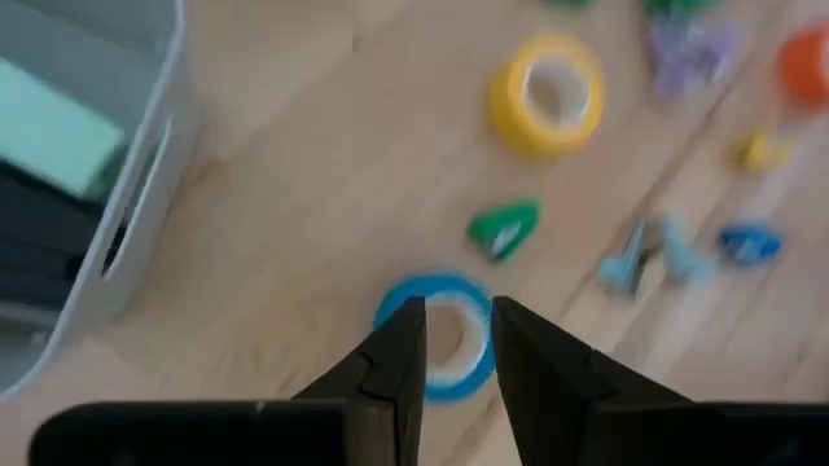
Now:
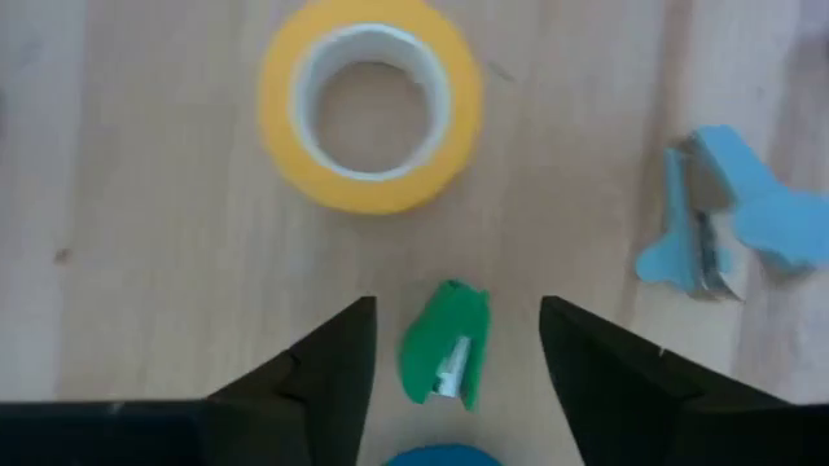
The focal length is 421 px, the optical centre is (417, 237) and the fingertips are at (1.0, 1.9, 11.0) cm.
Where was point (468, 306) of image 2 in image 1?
[531, 210]
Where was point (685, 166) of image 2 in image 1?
[647, 230]
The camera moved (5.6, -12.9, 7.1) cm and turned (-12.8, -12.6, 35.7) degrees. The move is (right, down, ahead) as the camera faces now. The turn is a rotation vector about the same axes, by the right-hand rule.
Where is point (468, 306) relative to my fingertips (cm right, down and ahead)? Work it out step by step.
Match in image 1: (531, 210)
Lens distortion: small
Without the rotation = (531, 210) rotated by (12.8, 12.6, -35.7) degrees = (568, 9)
Shift in y = 9 - 306 = -297 px
Pixels from centre = 9 - 237 = -228 px
Depth = (focal length * move down - pixels from centre * move ahead) / shift = (421 * (-12.9) - (-228) * 7.1) / (-297) = (-5430.9 - (-1618.8)) / (-297) = -3812.1 / (-297) = 12.8 cm
Right of the camera = (x - centre x) * depth / focal length = (468 - 417) * 12.8 / 421 = 1.6 cm
Down from the camera = (y - centre y) * depth / focal length = (306 - 237) * 12.8 / 421 = 2.1 cm
Offset = (right, down, depth) - fingertips = (1.6, 2.1, 12.8) - (1.0, 1.9, 11.0) = (0.6, 0.2, 1.8) cm
Between the fingers? no
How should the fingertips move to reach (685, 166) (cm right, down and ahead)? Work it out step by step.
Match in image 1: (647, 230)
Lens distortion: small
Without the rotation = (647, 230) rotated by (12.8, 12.6, -35.7) degrees = (709, -70)
Shift in y = -70 - 166 = -236 px
Pixels from centre = -70 - 237 = -307 px
Depth = (focal length * move down - pixels from centre * move ahead) / shift = (421 * (-12.9) - (-307) * 7.1) / (-236) = (-5430.9 - (-2179.7)) / (-236) = -3251.2 / (-236) = 13.8 cm
Right of the camera = (x - centre x) * depth / focal length = (685 - 417) * 13.8 / 421 = 8.8 cm
Down from the camera = (y - centre y) * depth / focal length = (166 - 237) * 13.8 / 421 = -2.3 cm
Offset = (right, down, depth) - fingertips = (8.8, -2.3, 13.8) - (1.0, 1.9, 11.0) = (7.8, -4.2, 2.8) cm
Between the fingers? no
